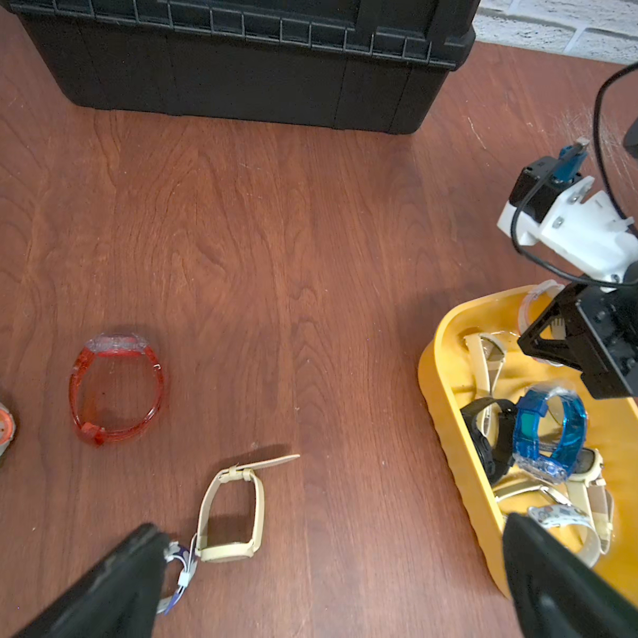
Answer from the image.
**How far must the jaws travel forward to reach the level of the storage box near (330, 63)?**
13.9 in

